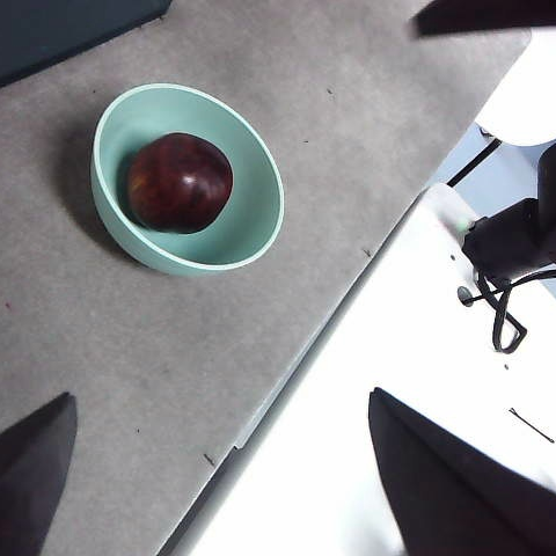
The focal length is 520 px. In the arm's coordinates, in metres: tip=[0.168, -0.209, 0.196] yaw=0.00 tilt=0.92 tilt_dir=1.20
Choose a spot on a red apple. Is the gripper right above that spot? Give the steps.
Red apple: pixel (181, 174)
Where the gripper would land: (75, 486)
Offset right in the picture ~ 0.025 m
Offset up in the picture ~ 0.157 m
Picture right, in the arm's axes = (cos(yaw), sin(yaw)) = (cos(0.00), sin(0.00)) = (1.000, 0.000)
Picture up, in the arm's axes = (-sin(yaw), cos(yaw)) = (0.000, 1.000)
Move = offset right * picture right + offset up * picture up = 0.025 * (1.000, 0.000) + 0.157 * (0.000, 1.000) = (0.025, 0.157) m
Target = tip + move = (0.168, -0.209) + (0.025, 0.157) = (0.193, -0.052) m
Length of the move = sqrt(0.025**2 + 0.157**2) = 0.159 m
Lined up (within 0.02 m)? 0.159 >= 0.02, so no
